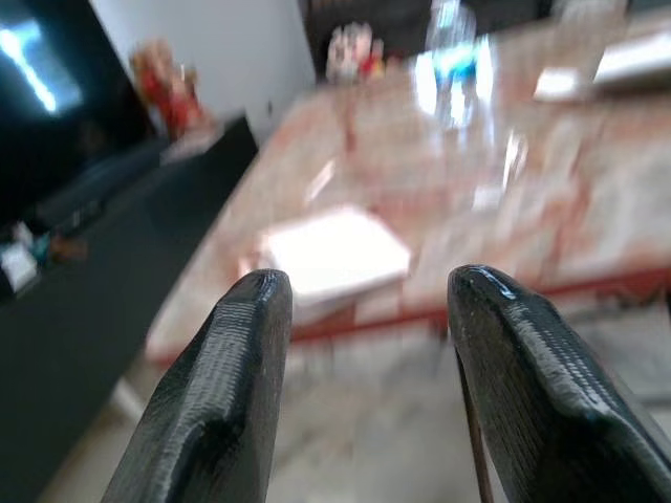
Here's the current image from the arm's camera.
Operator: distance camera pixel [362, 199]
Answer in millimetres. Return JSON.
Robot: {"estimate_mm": 402}
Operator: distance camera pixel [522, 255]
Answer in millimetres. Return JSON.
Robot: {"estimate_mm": 264}
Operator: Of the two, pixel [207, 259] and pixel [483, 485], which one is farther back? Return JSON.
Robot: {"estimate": "pixel [483, 485]"}
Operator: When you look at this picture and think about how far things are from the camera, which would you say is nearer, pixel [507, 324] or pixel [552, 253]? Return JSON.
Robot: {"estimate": "pixel [507, 324]"}
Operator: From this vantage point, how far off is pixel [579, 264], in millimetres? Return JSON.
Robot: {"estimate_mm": 242}
